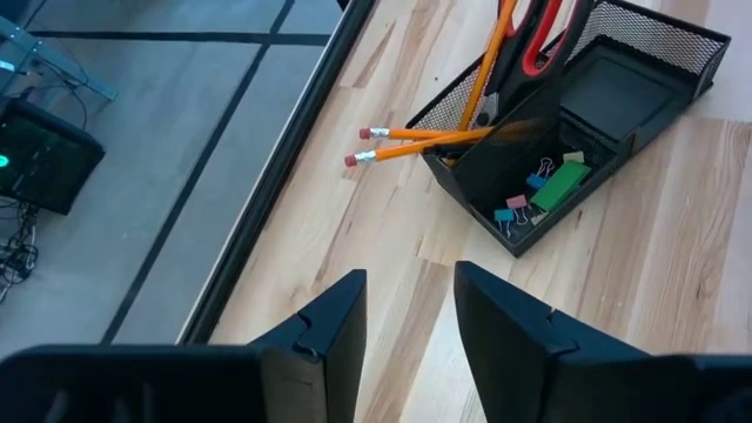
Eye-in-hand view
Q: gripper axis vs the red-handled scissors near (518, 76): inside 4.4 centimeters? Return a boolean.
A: false
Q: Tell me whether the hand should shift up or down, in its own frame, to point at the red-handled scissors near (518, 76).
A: up
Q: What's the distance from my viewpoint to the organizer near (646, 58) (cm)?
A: 32.7 centimeters
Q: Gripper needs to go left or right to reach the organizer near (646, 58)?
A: right
